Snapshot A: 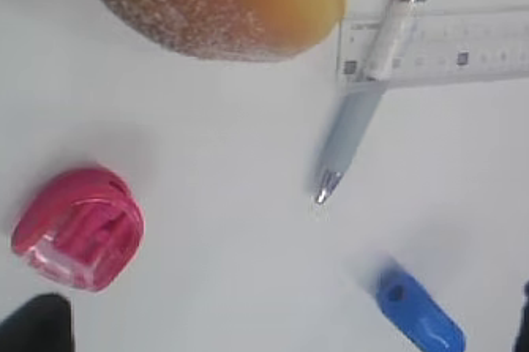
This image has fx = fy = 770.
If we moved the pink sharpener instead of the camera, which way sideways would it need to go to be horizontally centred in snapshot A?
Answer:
Right.
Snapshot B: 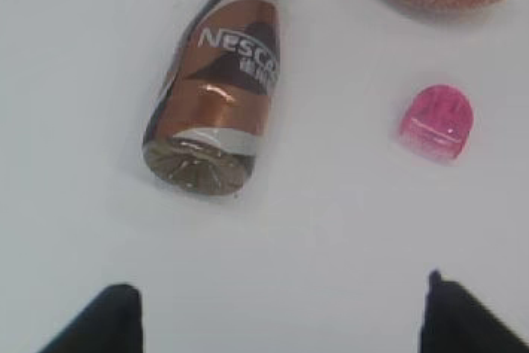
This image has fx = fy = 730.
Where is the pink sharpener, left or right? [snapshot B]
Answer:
Right.
